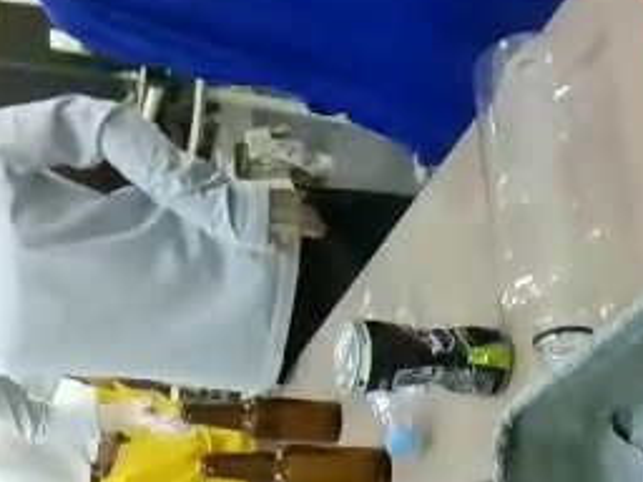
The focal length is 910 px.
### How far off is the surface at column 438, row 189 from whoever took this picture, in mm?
885 mm

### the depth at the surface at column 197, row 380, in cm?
133.3 cm

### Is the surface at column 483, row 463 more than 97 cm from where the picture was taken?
no

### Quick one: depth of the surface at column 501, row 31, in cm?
85.4 cm

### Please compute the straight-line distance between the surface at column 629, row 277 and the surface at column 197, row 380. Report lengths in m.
0.885 m

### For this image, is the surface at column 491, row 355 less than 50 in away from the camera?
yes

